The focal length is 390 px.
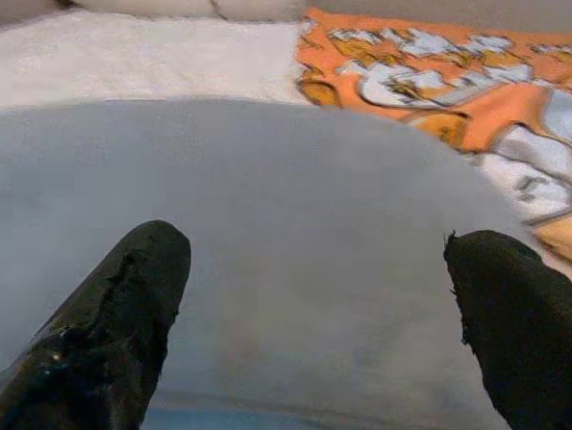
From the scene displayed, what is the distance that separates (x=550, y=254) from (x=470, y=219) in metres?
0.233

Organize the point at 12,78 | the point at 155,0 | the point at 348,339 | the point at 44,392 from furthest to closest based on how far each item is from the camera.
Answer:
the point at 155,0, the point at 12,78, the point at 348,339, the point at 44,392

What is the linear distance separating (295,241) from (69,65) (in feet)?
2.435

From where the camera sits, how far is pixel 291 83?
696mm

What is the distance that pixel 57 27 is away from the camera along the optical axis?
914 mm

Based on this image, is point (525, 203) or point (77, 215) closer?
point (77, 215)

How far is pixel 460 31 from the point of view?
101.7cm

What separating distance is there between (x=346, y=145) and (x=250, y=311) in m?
0.105

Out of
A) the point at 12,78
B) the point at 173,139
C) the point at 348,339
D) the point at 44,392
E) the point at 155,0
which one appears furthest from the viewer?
the point at 155,0

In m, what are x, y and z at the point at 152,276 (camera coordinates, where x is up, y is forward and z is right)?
(-0.013, 0.081, -0.027)

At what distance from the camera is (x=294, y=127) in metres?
0.215

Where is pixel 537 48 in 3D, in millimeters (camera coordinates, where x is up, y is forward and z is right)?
(395, 919, 598)

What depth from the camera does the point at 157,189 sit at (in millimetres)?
169

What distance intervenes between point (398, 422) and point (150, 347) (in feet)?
0.404

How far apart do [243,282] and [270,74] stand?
2.117 feet

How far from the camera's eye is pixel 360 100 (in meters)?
0.565

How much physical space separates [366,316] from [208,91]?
577mm

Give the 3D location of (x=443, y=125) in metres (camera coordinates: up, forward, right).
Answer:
(0.108, 0.470, 0.191)

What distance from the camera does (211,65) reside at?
0.755 meters

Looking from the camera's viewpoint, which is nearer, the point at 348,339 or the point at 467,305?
the point at 467,305

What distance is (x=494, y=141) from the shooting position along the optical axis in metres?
0.421

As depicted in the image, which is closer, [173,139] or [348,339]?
[348,339]

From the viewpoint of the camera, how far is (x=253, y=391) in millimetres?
156
